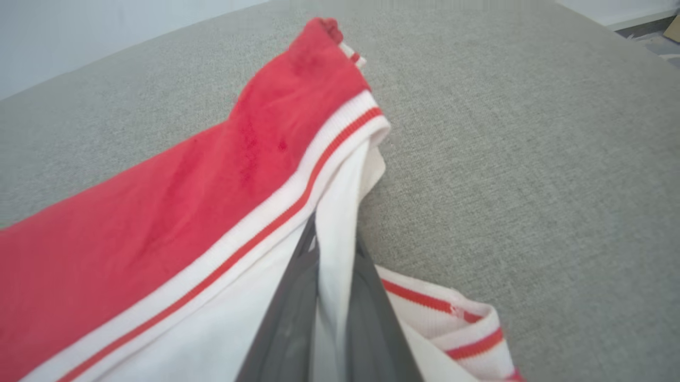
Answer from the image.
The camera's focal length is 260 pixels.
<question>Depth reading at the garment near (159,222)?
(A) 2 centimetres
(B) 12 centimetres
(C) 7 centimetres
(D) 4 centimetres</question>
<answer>(B)</answer>
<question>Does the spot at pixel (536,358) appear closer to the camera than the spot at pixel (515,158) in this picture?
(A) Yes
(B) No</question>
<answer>(A)</answer>
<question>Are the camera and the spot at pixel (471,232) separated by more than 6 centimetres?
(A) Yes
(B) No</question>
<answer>(A)</answer>
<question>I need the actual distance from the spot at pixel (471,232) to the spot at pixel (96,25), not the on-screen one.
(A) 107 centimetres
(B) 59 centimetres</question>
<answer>(B)</answer>
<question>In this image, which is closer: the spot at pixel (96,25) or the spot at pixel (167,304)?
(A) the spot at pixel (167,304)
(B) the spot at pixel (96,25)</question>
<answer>(A)</answer>
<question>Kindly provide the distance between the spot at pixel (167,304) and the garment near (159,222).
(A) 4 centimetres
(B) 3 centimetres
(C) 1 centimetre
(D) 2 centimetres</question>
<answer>(A)</answer>
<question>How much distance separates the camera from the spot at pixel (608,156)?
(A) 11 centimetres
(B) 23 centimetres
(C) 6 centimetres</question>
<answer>(A)</answer>
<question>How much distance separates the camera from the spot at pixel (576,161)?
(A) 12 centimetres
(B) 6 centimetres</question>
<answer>(A)</answer>
